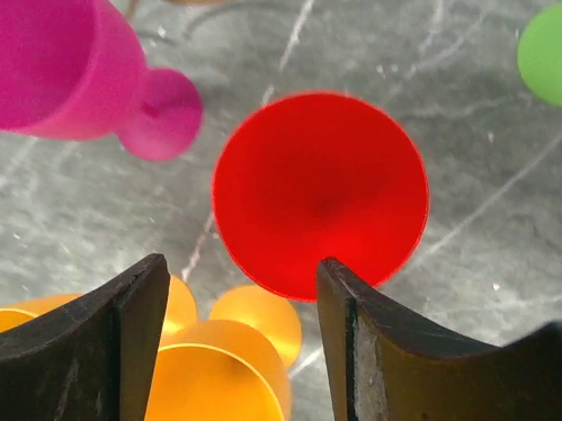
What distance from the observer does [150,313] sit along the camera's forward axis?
0.403 ft

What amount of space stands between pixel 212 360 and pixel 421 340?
21.5 cm

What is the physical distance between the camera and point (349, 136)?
0.194 metres

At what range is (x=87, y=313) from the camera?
90mm

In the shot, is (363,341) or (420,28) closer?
(363,341)

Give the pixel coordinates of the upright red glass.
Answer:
[321,198]

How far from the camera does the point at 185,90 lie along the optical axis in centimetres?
34.3

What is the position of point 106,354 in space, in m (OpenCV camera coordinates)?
(-0.036, 0.029, 0.089)

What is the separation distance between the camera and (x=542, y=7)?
31.8 cm

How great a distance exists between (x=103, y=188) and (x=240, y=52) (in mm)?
155

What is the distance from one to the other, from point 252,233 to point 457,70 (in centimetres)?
21.6

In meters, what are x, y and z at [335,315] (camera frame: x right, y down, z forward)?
(0.014, 0.027, 0.113)

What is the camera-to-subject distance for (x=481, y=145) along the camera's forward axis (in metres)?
0.323

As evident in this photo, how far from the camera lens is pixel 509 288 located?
0.322m

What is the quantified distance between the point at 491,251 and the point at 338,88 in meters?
0.162

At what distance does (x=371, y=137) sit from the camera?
0.615 feet

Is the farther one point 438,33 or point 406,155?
point 438,33
